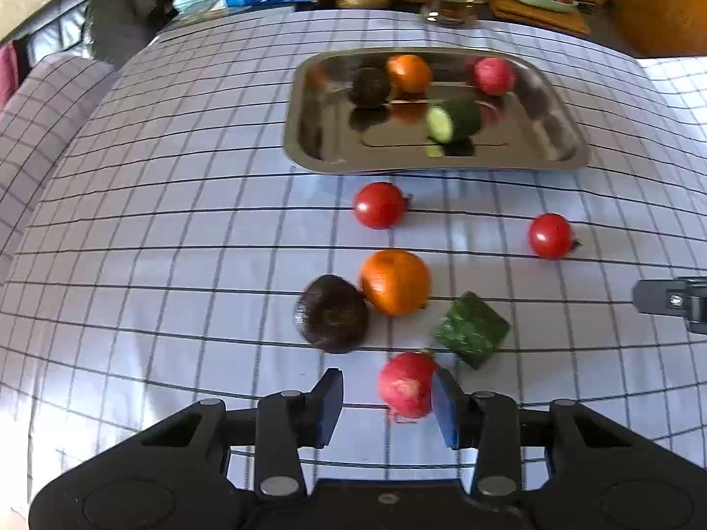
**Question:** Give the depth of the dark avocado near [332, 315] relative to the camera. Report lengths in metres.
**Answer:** 0.205 meters

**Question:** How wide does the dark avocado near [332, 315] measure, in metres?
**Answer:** 0.043 meters

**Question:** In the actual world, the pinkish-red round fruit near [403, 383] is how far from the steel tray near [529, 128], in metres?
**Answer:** 0.281 meters

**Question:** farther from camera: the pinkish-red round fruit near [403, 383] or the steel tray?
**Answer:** The steel tray

